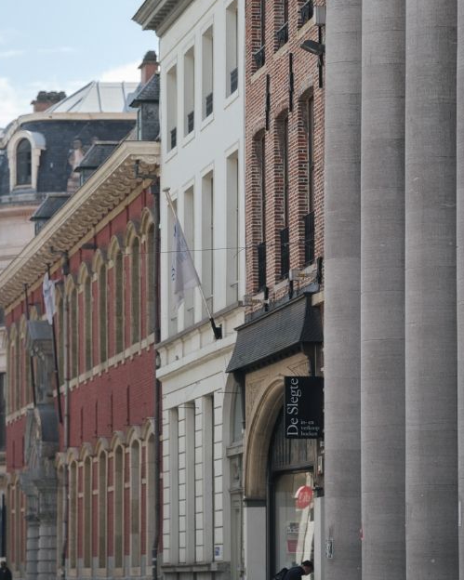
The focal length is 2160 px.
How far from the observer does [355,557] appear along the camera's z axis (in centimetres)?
3043

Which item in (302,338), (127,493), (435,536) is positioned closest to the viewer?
(435,536)

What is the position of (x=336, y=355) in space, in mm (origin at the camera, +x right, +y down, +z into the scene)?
(1497, 943, 31107)

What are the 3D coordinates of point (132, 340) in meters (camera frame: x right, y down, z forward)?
(-2.56, 1.30, 55.86)

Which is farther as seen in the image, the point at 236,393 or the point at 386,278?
the point at 236,393

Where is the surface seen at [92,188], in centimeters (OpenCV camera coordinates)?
(-373, -272, 5800)

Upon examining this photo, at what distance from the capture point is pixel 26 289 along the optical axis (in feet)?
250

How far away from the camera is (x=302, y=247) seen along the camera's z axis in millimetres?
38131

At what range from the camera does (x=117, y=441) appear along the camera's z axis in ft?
189

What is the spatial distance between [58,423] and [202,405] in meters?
21.3

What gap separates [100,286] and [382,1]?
3174 centimetres

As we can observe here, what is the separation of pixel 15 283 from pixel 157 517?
2593 cm

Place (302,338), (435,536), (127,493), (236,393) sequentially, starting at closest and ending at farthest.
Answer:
(435,536), (302,338), (236,393), (127,493)

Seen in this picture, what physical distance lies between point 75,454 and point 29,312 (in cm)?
1218

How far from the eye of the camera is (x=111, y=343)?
58.9 meters

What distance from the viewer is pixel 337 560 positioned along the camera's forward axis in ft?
100

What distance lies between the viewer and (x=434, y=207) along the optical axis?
27.2 meters

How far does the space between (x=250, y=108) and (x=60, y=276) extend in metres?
26.0

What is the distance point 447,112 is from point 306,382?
30.4ft

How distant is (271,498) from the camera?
4154cm

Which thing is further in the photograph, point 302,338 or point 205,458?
point 205,458

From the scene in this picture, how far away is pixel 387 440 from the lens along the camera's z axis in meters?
28.8

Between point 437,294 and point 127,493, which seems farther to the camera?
point 127,493
